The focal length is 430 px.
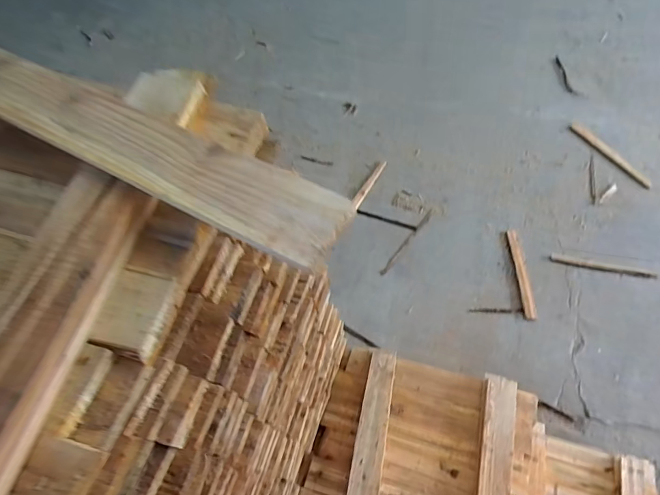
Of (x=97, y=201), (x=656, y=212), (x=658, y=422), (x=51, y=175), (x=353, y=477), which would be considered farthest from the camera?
(x=656, y=212)

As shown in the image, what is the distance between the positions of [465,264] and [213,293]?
186.1 cm

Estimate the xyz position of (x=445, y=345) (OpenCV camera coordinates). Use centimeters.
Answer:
(55.9, 47.4, 203.9)

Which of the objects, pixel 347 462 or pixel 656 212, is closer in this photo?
pixel 347 462

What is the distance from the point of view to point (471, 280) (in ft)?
6.958

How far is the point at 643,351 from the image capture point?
183.7 cm

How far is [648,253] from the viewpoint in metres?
2.092

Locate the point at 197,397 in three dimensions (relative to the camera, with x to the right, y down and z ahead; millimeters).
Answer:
(-142, 163, 484)

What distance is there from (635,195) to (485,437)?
193.7 centimetres

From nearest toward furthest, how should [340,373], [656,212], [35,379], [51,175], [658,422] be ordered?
[35,379] → [51,175] → [340,373] → [658,422] → [656,212]

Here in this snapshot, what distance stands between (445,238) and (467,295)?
330 millimetres

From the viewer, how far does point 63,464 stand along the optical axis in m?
0.344

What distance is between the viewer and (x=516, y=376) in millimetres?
1881

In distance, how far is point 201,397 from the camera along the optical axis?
0.495 m

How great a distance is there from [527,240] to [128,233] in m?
2.157

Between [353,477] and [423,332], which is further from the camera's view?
[423,332]

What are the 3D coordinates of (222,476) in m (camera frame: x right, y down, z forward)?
(-0.141, 0.307, 0.592)

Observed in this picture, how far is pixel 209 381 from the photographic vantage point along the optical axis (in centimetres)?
49.1

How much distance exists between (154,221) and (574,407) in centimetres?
194.7

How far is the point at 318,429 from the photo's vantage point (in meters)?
1.093

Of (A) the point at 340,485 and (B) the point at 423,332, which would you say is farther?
(B) the point at 423,332

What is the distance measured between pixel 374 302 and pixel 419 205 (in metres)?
0.611

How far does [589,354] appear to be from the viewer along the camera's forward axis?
6.156 feet
